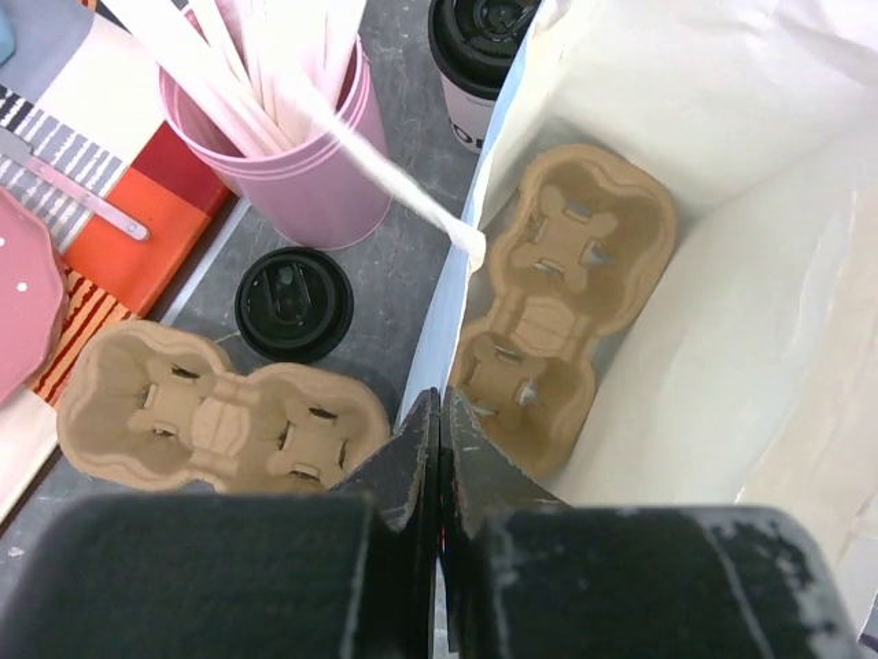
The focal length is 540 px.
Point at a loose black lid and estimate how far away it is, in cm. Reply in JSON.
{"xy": [294, 302], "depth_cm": 39.6}
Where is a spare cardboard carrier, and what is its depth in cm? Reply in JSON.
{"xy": [220, 412], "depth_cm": 34.5}
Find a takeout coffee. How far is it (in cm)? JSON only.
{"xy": [475, 55], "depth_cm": 30.6}
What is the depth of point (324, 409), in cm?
37.4
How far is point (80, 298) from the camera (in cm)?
41.1
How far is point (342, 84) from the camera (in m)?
0.296
